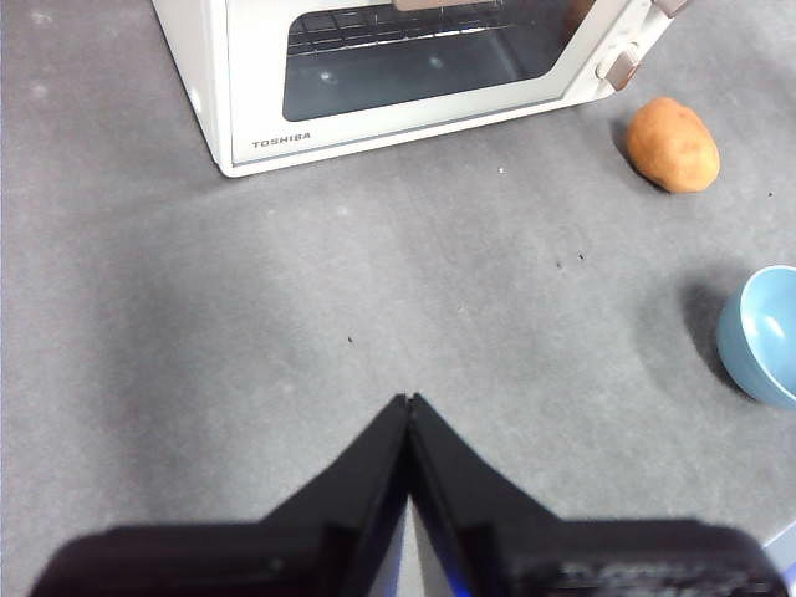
Query: How far in front of the tool tip does the oven sit along the gripper's axis, ignoring sideways offset?
(A) 420 mm (B) 608 mm
Result: (A) 420 mm
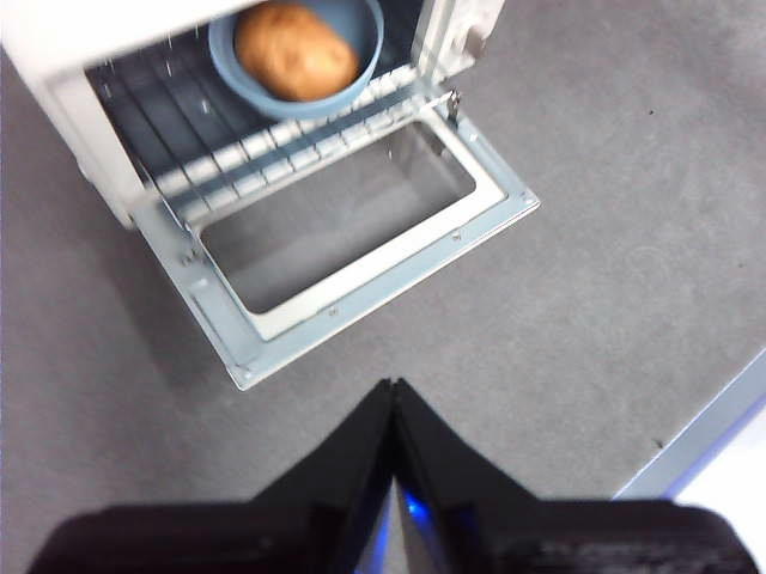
Query: How far in front of the tool tip does the potato at pixel x=295, y=50 sit along the gripper's axis, ignoring sideways offset?
(A) 304 mm (B) 577 mm
Result: (A) 304 mm
